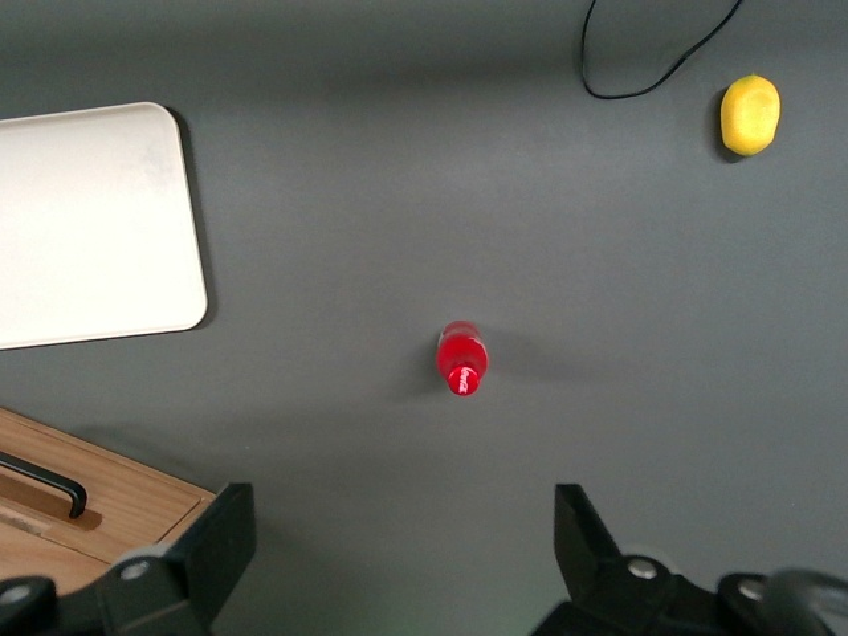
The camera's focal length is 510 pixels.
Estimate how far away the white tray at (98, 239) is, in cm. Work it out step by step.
Actual size: about 26.9 cm
Opposite edges: (81, 112), (104, 337)
Size in pixels = sqrt((104 - 81)^2 + (337 - 112)^2) = 226 px
Depth = focal length * actual size / size in pixels = 510 * 26.9 / 226 = 60.7 cm
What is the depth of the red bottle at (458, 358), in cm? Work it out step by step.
Actual size: about 4.8 cm
Opposite edges: (436, 358), (486, 358)
Size in pixels = 486 - 436 = 50 px
Depth = focal length * actual size / size in pixels = 510 * 4.8 / 50 = 49.0 cm
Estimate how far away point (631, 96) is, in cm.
57.7
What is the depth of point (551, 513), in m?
0.652
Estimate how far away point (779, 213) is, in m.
0.591
